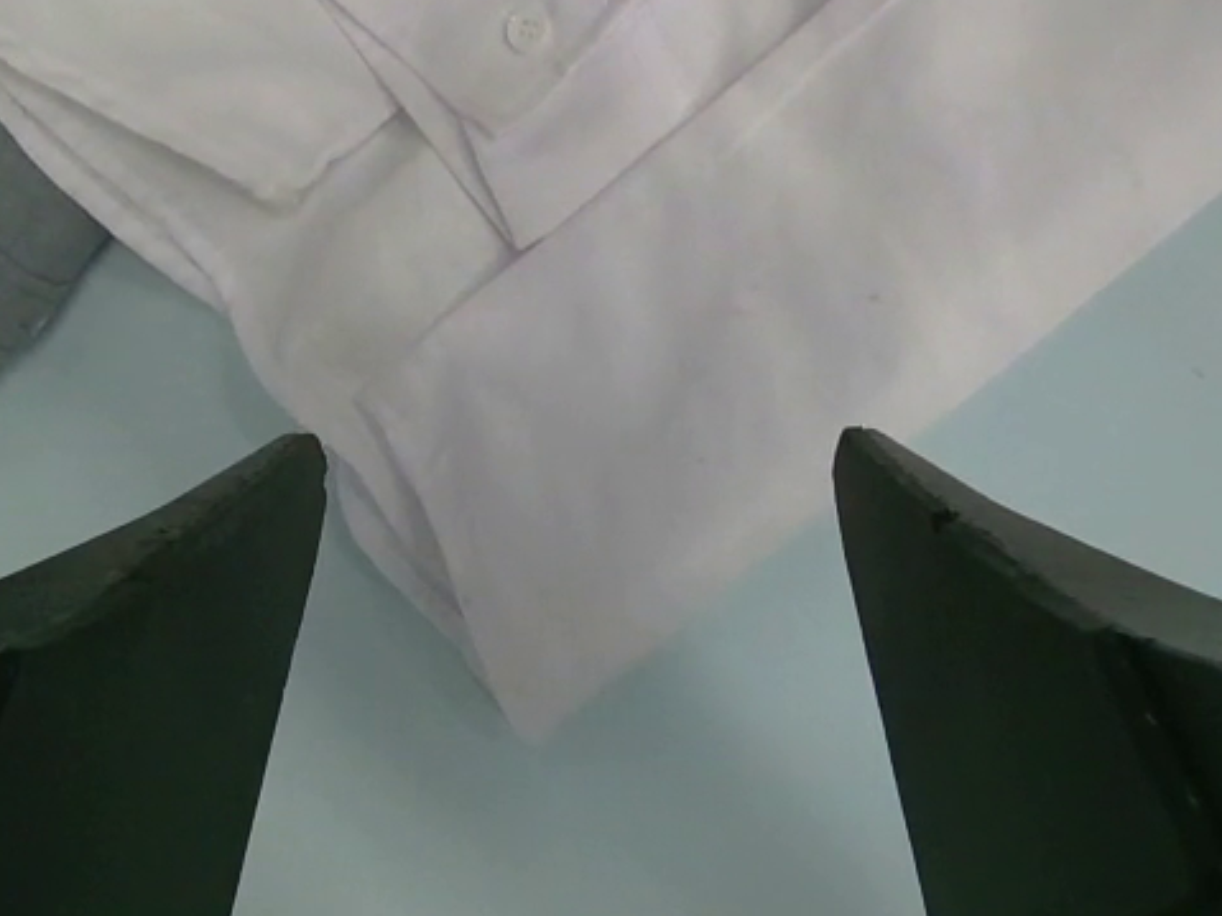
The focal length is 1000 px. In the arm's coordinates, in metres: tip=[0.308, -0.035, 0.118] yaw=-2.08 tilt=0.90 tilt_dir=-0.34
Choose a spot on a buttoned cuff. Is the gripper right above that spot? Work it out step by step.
Buttoned cuff: pixel (503, 42)
Where the gripper would land: (662, 414)
Gap right in the picture ≈ -0.039 m
Gap up in the picture ≈ 0.092 m
Picture right, in the arm's axes = (cos(yaw), sin(yaw)) = (cos(-2.08), sin(-2.08)) = (-0.487, -0.873)
Picture up, in the arm's axes = (-sin(yaw), cos(yaw)) = (0.873, -0.487)
Move = gap right · picture right + gap up · picture up = -0.039 · (-0.487, -0.873) + 0.092 · (0.873, -0.487) = (0.099, -0.011) m
New position = tip + move = (0.308, -0.035) + (0.099, -0.011) = (0.407, -0.046) m
Length of the move = √(0.099² + (-0.011)²) = 0.100 m
Lined up (within 0.02 m)? 0.100 ≥ 0.02, so no
